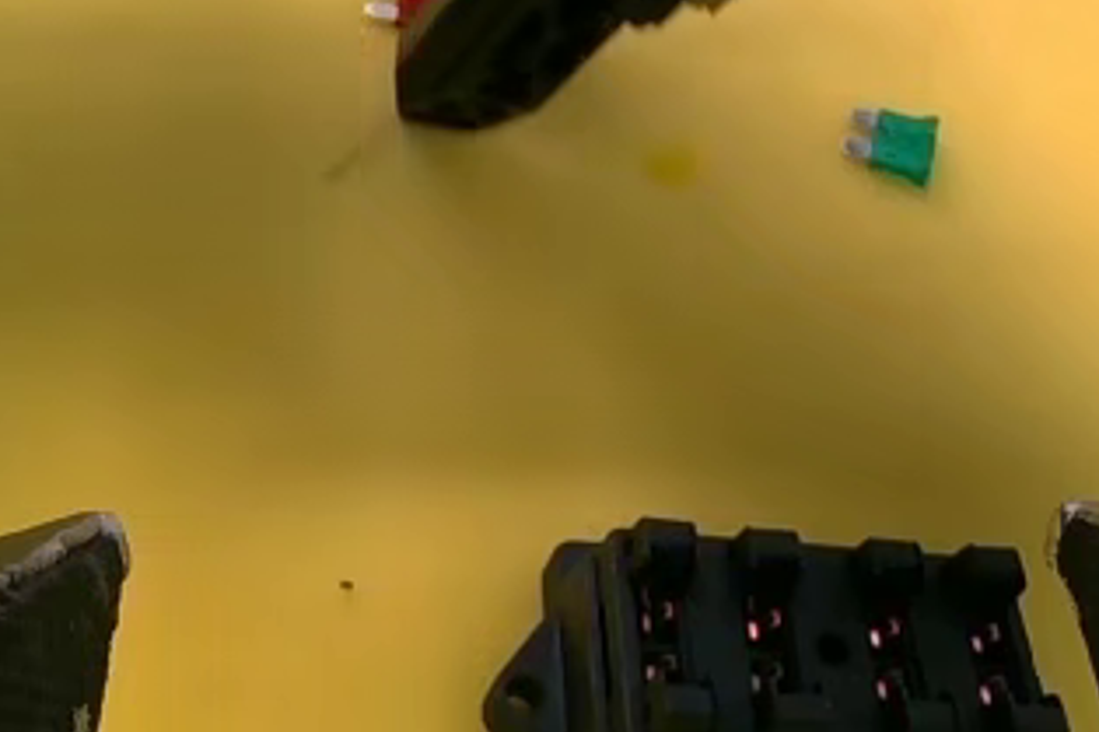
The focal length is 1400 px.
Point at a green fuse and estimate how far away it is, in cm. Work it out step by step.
Pixel: (890, 145)
Edges: (847, 129), (935, 154)
Apparent span = sqrt((935 - 847)^2 + (154 - 129)^2) = 91 px
Physical span: about 1.9 cm
Depth = focal length * physical span / apparent span = 1400 * 1.9 / 91 = 29.2 cm
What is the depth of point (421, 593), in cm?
20.5
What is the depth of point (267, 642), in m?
0.195
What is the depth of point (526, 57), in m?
0.244
